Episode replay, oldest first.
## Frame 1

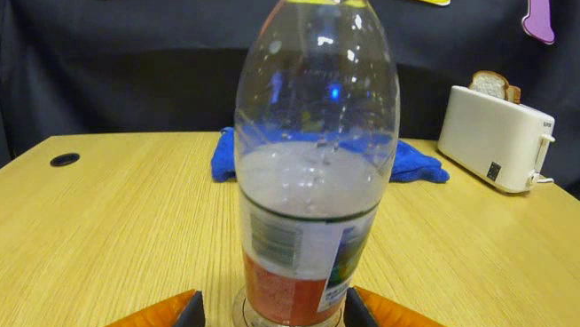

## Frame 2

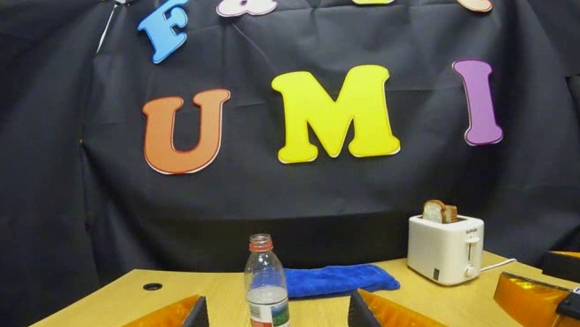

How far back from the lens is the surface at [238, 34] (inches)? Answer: 33.9 inches.
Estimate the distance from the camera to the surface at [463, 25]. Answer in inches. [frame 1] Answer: 18.3 inches.
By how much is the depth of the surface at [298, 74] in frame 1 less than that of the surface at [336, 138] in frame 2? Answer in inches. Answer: 27.2 inches.
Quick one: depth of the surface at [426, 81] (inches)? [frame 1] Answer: 20.0 inches.
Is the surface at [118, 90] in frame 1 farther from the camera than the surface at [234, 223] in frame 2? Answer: Nope.
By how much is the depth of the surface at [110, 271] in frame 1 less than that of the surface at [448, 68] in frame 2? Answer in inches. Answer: 23.9 inches.
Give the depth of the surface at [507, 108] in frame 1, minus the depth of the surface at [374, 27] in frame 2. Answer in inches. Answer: -19.4 inches.
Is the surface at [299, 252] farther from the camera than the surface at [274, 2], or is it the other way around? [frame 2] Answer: The surface at [274, 2].
